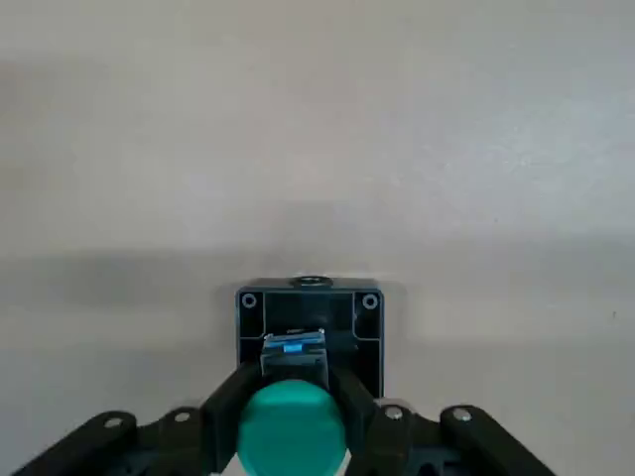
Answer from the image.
The range from the camera to the surface at (348, 321) is 0.19 m.
The distance from the camera to the surface at (424, 398) is 0.22 m.
The surface at (536, 150) sits 0.21 m from the camera.
The surface at (207, 460) sits 0.11 m from the camera.
Between the surface at (289, 443) and the surface at (546, 442), the more distant from the lens is the surface at (546, 442).
Straight-line distance, the surface at (348, 321) to the surface at (424, 398): 0.07 m.
The distance of the surface at (536, 150) from the surface at (546, 442) is about 0.16 m.
Looking through the camera, the surface at (237, 133) is about 0.22 m away.
